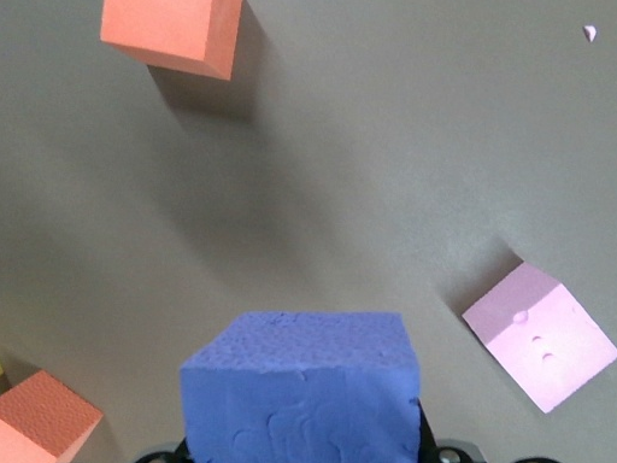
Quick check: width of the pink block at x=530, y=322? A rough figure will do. 8 cm
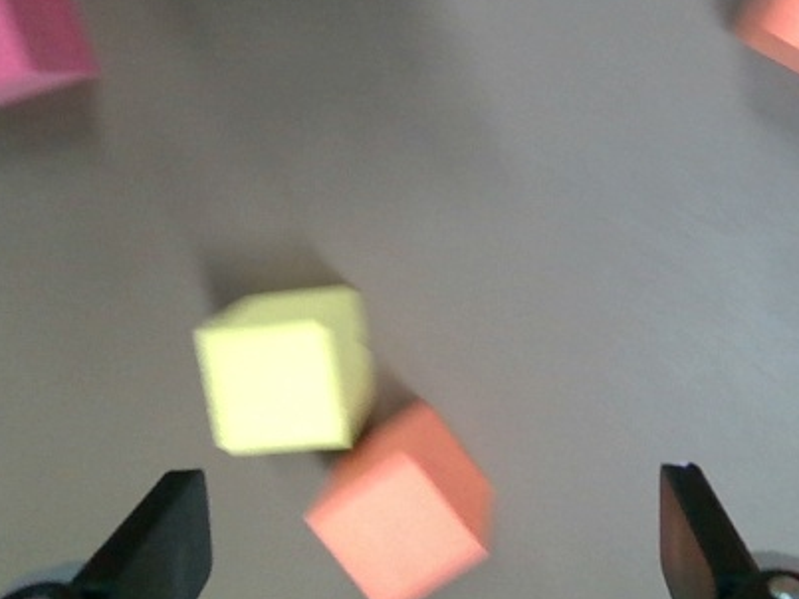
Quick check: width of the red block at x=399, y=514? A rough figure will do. 8 cm
